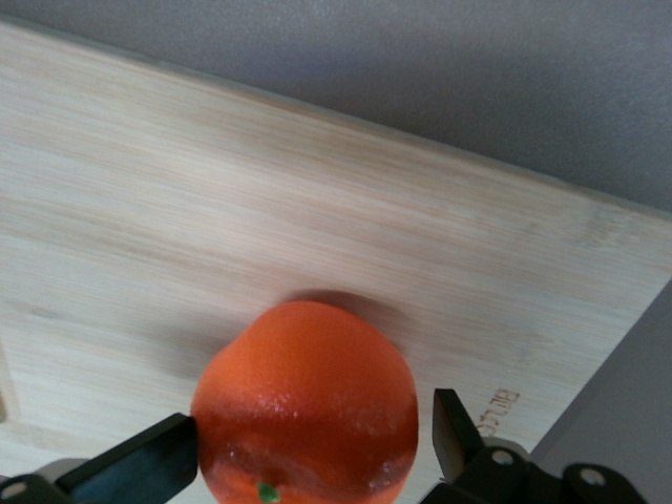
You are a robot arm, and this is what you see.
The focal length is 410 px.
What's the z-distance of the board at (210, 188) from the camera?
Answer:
Somewhere near 0.137 m.
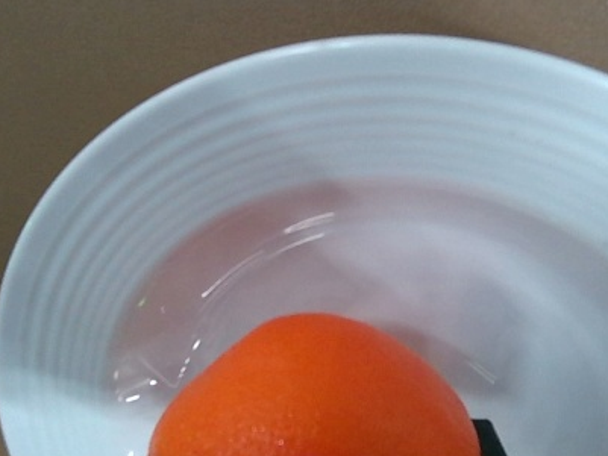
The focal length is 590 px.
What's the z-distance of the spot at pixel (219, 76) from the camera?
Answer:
Somewhere near 0.118 m.
